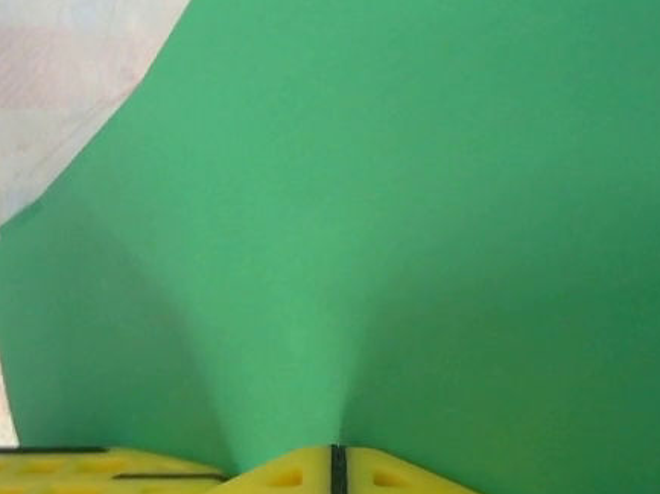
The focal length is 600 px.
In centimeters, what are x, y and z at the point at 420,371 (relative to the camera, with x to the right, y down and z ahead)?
(1.2, 1.7, 7.9)

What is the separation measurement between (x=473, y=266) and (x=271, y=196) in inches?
1.48

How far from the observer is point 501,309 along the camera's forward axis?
0.227 ft

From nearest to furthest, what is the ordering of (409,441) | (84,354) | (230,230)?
(409,441) < (230,230) < (84,354)

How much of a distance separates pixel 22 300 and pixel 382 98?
0.514 ft

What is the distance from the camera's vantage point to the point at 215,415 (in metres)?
0.119

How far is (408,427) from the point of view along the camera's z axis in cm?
8.2

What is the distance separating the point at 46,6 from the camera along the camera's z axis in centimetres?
14.0

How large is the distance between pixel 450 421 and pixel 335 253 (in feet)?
0.092

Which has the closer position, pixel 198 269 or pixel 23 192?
pixel 198 269

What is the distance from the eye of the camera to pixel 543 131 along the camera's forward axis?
0.205 feet

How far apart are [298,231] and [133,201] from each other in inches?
2.04

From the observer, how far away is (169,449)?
0.444 feet

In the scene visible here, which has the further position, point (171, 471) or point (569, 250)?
point (171, 471)

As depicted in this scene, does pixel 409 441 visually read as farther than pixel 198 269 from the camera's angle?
No

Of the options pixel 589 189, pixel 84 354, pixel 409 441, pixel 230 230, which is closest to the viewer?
pixel 589 189

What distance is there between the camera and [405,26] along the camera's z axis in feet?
0.241

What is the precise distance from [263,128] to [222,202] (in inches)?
0.69

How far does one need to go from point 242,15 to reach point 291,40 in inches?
0.47

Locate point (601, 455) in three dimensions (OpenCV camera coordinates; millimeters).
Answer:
(29, 22, 64)

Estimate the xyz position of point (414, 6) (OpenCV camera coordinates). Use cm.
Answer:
(1.0, -2.9, 7.2)

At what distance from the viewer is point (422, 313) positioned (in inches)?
3.04

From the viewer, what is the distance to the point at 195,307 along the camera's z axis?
0.385 ft
